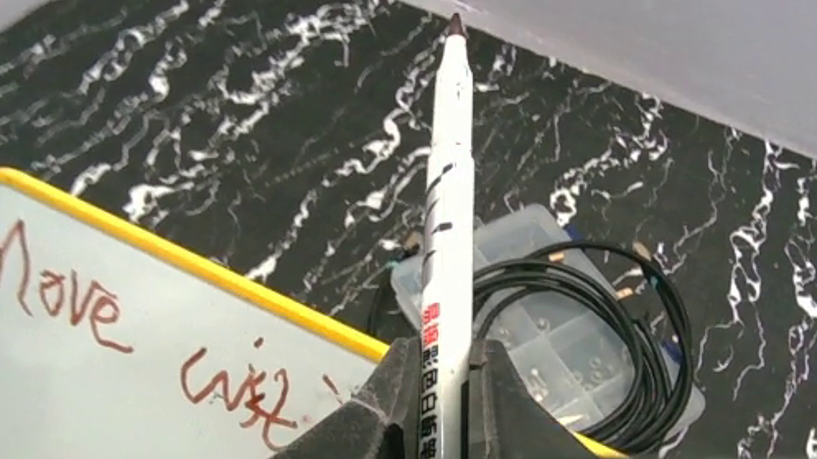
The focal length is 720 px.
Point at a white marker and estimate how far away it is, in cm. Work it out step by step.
Position in the image: (448, 198)
Opposite edges: (418, 336), (471, 336)
Size in the image = 471 - 418 = 53 px
Actual size ≈ 1.0 cm
Distance from the camera = focal length * actual size / size in the image = 720 * 1.0 / 53 = 13.6 cm
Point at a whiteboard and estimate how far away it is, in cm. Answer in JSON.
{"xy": [83, 395], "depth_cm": 29.6}
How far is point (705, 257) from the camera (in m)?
0.597
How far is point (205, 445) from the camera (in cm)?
28.4
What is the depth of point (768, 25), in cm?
62.3
